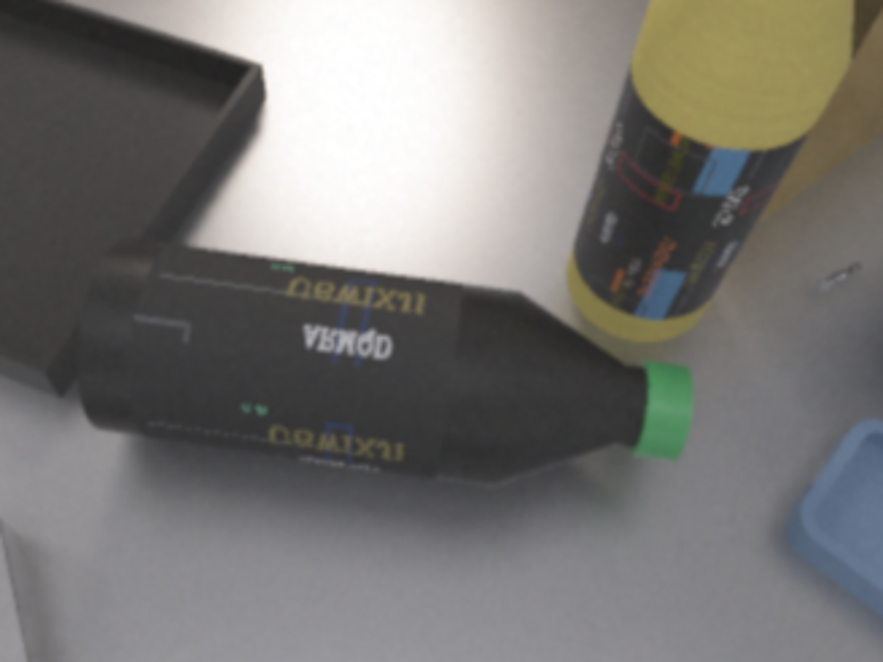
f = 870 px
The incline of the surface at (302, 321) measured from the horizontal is 8 deg.
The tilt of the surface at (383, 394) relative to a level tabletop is 40 deg.
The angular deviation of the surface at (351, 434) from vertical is 22 deg.
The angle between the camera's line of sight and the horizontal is 58 deg.
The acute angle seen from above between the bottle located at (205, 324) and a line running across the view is 7 deg.
